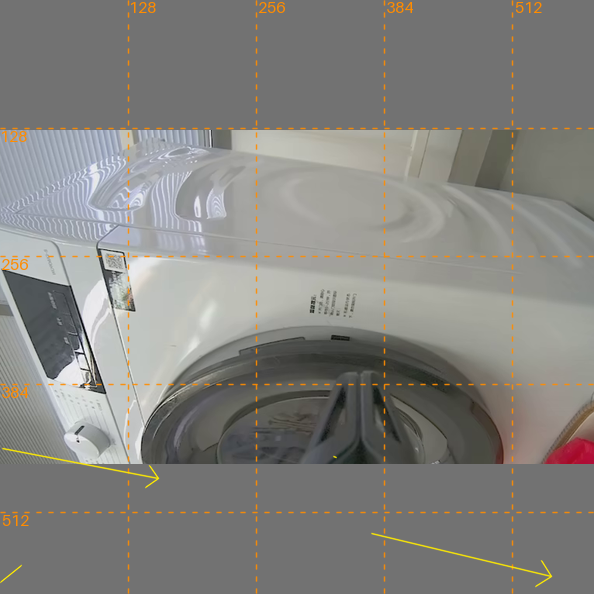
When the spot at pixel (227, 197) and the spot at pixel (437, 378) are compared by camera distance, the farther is the spot at pixel (227, 197).
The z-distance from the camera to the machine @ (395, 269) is 0.42 m.
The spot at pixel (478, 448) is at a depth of 0.43 m.
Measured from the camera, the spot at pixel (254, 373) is 0.40 m away.
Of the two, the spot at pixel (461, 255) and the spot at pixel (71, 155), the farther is the spot at pixel (71, 155).
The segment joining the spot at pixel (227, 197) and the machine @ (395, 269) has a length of 0.26 m.
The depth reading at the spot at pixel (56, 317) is 0.45 m.
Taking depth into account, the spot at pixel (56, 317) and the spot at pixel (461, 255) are 0.48 m apart.
